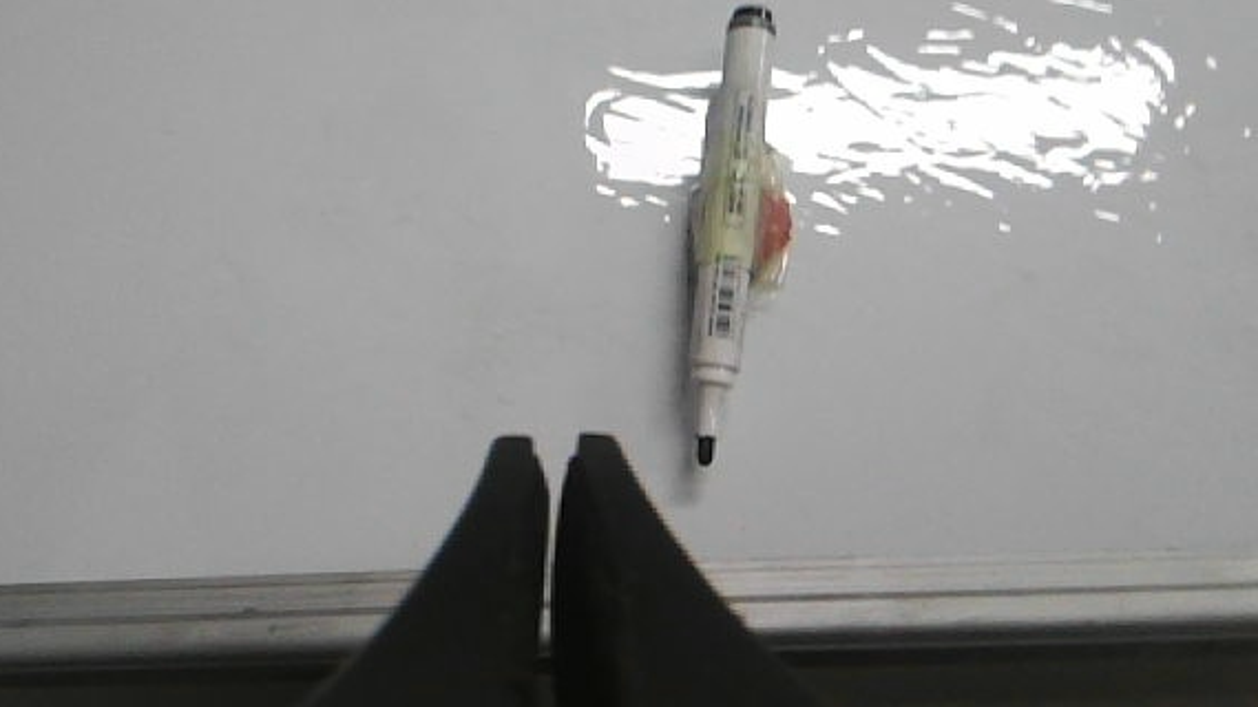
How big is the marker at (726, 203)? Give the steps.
True size ~ 13.7 cm
Edges: (701, 462), (745, 7)
Size in the image = sqrt((745 - 701)**2 + (462 - 7)**2) = 457 px
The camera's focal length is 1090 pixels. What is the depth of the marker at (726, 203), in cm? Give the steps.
Depth = focal length * true size / size in the image = 1090 * 13.7 / 457 = 32.7 cm
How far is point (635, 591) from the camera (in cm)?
8.2
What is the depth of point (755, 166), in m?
0.321
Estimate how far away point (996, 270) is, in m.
0.333
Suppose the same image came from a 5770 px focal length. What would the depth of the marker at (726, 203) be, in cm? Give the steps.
Depth = focal length * true size / size in the image = 5770 * 13.7 / 457 = 173.0 cm
